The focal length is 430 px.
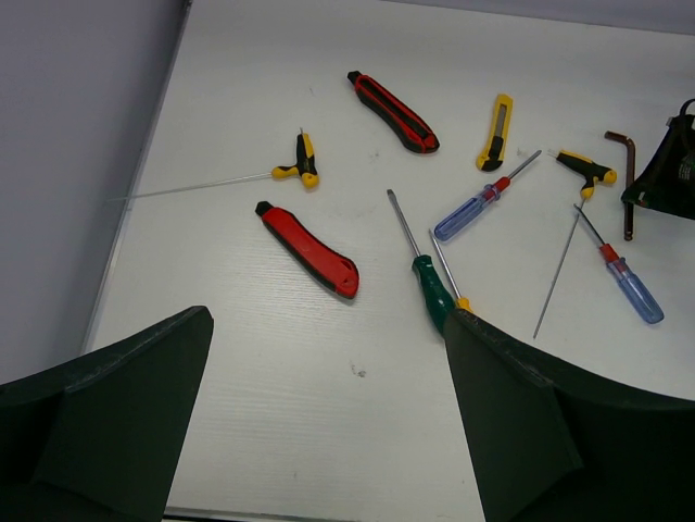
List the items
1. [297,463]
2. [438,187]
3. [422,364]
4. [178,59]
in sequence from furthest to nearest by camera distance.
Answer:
1. [178,59]
2. [438,187]
3. [422,364]
4. [297,463]

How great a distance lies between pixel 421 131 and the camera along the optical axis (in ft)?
1.757

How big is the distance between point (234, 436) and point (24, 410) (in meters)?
0.389

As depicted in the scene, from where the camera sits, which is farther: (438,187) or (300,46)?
(300,46)

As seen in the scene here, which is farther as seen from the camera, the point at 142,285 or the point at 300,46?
the point at 300,46

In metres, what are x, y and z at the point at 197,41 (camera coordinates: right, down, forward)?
(-0.207, -0.319, 0.593)

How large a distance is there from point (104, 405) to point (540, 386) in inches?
3.38

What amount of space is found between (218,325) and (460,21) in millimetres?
560

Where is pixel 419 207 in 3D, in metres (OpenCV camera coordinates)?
(0.093, -0.074, 0.518)

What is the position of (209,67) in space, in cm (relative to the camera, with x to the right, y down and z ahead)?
(-18.4, -27.4, 57.8)

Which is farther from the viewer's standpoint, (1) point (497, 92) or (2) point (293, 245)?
(1) point (497, 92)

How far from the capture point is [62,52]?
40.7 cm

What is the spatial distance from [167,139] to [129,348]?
501 mm

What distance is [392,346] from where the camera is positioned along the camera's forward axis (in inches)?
18.00

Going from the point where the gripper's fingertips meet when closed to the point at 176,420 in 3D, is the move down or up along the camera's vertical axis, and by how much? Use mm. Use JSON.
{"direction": "down", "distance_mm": 26}

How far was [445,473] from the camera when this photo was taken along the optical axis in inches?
16.36

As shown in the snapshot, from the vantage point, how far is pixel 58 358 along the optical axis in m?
0.435

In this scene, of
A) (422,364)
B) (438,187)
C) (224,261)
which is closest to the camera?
(422,364)

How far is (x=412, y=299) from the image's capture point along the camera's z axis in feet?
1.563

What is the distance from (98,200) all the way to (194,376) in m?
0.438

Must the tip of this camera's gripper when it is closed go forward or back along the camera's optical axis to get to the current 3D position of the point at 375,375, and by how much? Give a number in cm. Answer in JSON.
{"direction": "forward", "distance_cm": 29.6}

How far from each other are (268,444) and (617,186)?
0.525 meters

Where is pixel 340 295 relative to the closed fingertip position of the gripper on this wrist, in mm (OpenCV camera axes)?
(2, 13, 318)

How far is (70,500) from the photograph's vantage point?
0.076m

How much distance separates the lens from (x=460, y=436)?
428mm

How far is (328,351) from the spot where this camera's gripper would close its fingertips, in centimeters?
31.1

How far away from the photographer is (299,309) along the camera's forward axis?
0.467 m
